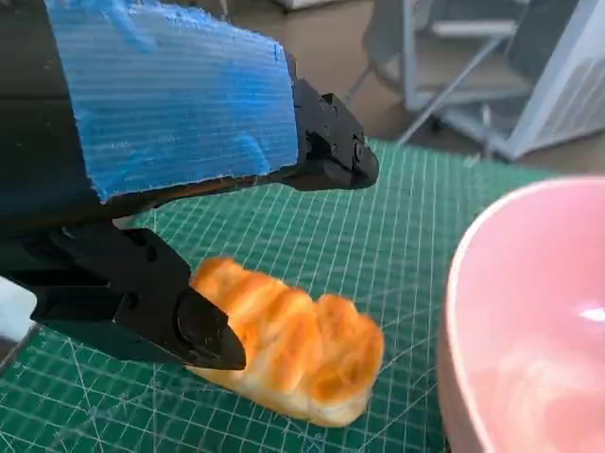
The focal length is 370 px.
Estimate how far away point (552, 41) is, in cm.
108.2
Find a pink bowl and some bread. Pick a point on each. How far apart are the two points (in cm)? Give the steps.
Pink bowl: at (522, 349), depth ≈ 20.6 cm
Bread: at (314, 353), depth ≈ 16.9 cm
Gap across the image ≈ 11.9 cm
Depth gap = 20.6 - 16.9 = 3.7 cm
Distance = √(gap across the image² + depth gap²) = √(11.9² + 3.7²) = 12.5 cm
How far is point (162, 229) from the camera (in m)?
0.270
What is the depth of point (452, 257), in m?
0.266
